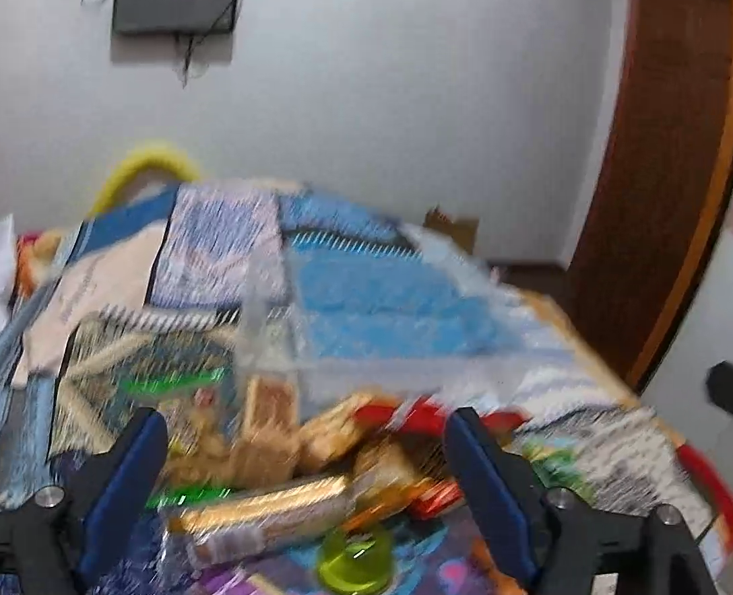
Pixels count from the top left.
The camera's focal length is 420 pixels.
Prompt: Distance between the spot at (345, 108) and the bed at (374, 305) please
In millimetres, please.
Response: 1129

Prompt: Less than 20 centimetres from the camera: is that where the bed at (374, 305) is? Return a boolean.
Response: False

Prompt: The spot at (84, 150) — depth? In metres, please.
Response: 1.085

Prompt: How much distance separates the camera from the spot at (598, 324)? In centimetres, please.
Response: 198.8

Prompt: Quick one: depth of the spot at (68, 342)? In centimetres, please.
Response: 33.0

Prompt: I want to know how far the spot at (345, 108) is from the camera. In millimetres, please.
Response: 1378

